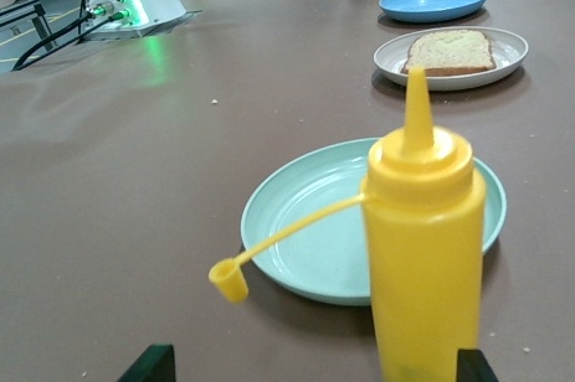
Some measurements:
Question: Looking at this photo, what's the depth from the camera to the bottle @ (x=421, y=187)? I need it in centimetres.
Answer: about 16.0 cm

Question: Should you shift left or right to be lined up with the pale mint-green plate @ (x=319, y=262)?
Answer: left

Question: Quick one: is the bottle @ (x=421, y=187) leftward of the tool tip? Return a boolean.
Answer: false

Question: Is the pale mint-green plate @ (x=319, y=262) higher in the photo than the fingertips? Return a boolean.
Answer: true

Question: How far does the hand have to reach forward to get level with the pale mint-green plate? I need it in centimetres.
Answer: about 18.2 cm

